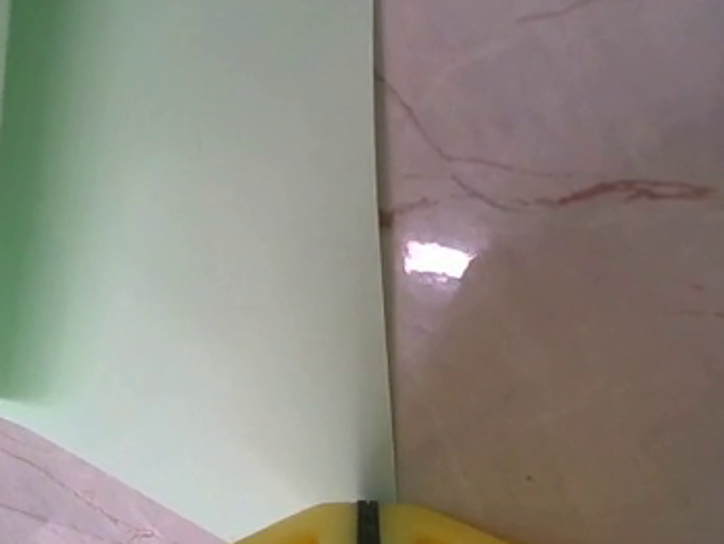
measured depth of the surface at (x=137, y=412) = 0.115 meters
measured depth of the surface at (x=318, y=486) = 0.098 meters
measured depth of the surface at (x=179, y=123) = 0.083 meters
measured depth of the surface at (x=695, y=441) = 0.066 meters
measured depth of the surface at (x=430, y=329) = 0.077 meters
